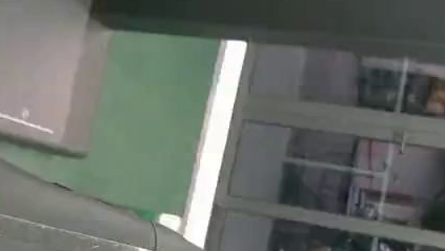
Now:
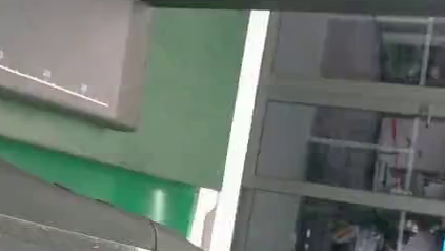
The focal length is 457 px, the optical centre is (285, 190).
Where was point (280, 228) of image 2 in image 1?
[251, 248]
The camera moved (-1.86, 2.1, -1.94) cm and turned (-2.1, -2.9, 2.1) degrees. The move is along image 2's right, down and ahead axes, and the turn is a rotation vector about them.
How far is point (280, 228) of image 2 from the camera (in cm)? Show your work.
In image 1: (251, 248)
Lens distortion: small
Without the rotation = (251, 248) rotated by (2.1, 2.9, -2.1) degrees = (276, 232)
Parallax in x = 276 - 280 = -4 px, too small to triangulate
Depth ~ 230.9 cm
